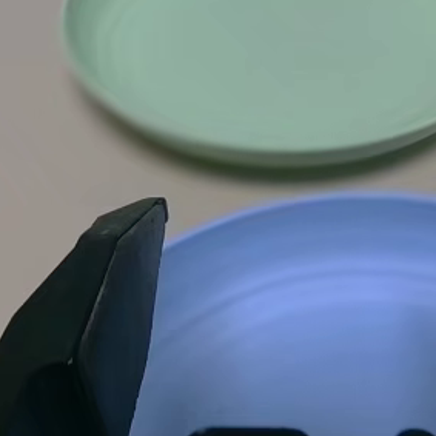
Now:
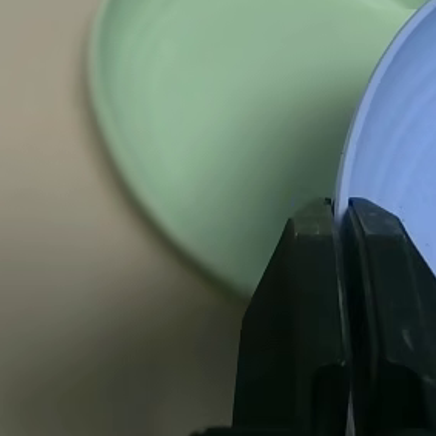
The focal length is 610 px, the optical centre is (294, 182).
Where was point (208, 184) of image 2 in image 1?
[187, 107]
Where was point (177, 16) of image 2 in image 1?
[144, 2]
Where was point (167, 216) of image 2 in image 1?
[143, 132]
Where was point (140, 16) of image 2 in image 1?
[109, 9]
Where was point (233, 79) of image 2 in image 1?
[202, 31]
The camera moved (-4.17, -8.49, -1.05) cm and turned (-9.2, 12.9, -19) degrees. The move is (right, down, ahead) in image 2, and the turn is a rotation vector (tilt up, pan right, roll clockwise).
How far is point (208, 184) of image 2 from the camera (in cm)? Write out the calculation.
Match in image 1: (187, 107)
Lens distortion: small
Without the rotation = (187, 107) rotated by (9.2, -12.9, 19) degrees = (84, -61)
Shift in y = -61 − 184 = -245 px
Pixels from centre = -61 − 182 = -243 px
Depth = (focal length × move down − pixels from centre × move ahead) / shift = (610 × (-8.49) − (-243) × (-1.05)) / (-245) = (-5178.9 − 255.15) / (-245) = -5434.05 / (-245) = 22.2 cm
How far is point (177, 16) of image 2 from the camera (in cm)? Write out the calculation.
Match in image 1: (144, 2)
Lens distortion: small
Without the rotation = (144, 2) rotated by (9.2, -12.9, 19) degrees = (70, -200)
Shift in y = -200 − 16 = -216 px
Pixels from centre = -200 − 182 = -382 px
Depth = (focal length × move down − pixels from centre × move ahead) / shift = (610 × (-8.49) − (-382) × (-1.05)) / (-216) = (-5178.9 − 401.1) / (-216) = -5580 / (-216) = 25.8 cm
